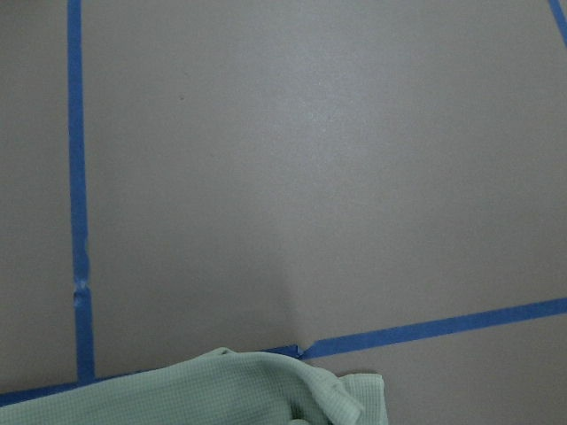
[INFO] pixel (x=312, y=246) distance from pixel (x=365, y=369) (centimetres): 8.4
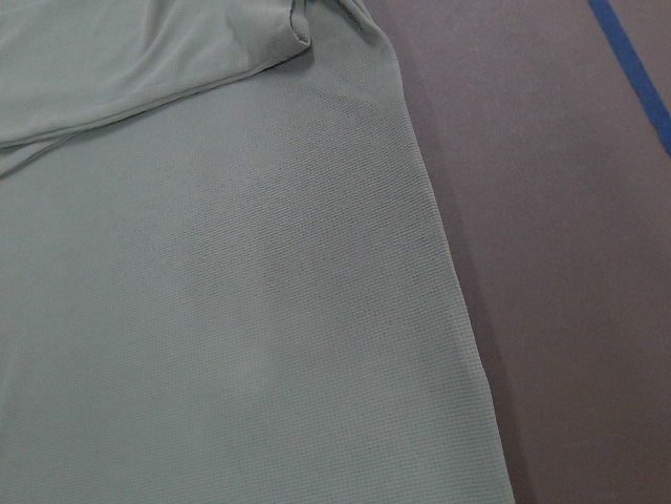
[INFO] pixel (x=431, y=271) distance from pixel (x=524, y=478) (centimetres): 11.1
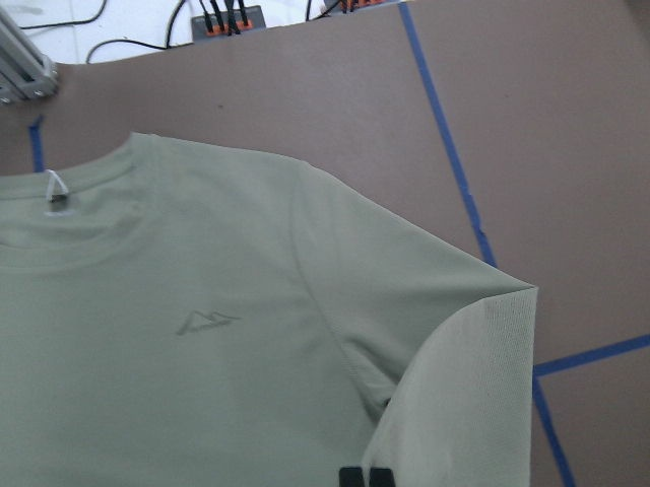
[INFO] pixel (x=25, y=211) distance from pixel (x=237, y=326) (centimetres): 23.2
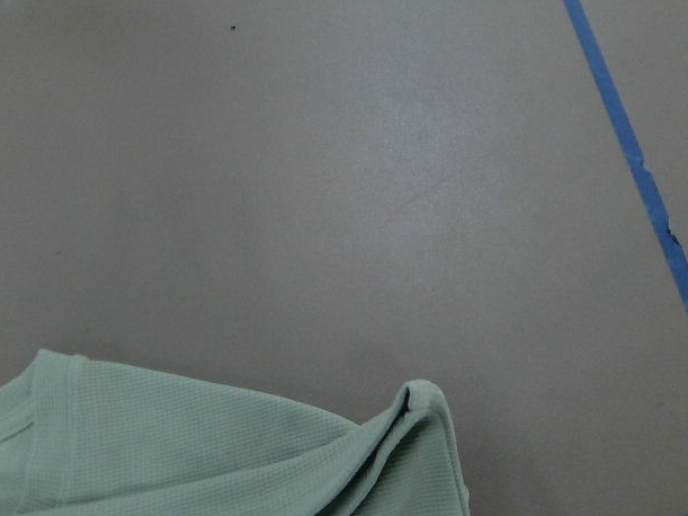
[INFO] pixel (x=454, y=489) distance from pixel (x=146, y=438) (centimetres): 14.8
